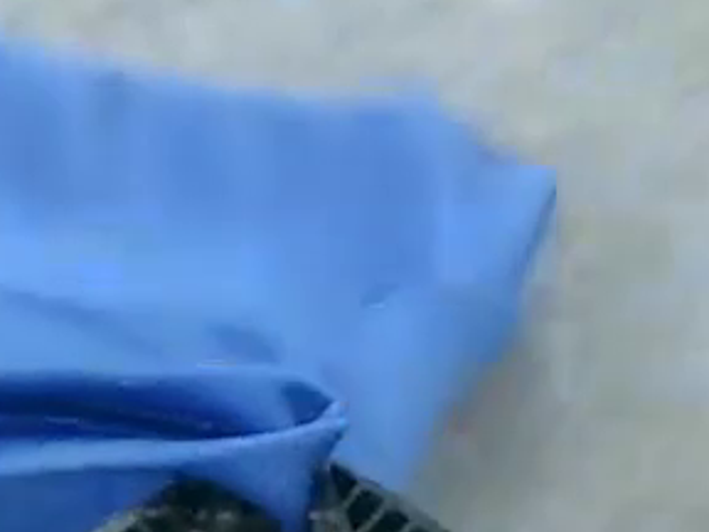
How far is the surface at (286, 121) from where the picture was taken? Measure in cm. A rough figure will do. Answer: I'd say 24 cm.
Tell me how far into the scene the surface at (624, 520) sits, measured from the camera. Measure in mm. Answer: About 259 mm from the camera.
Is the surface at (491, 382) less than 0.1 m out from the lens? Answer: No
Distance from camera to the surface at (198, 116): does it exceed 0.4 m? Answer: No
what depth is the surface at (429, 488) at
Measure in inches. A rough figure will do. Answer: I'd estimate 10 in.
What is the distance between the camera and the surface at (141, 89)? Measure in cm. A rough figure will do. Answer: Roughly 24 cm from the viewpoint.
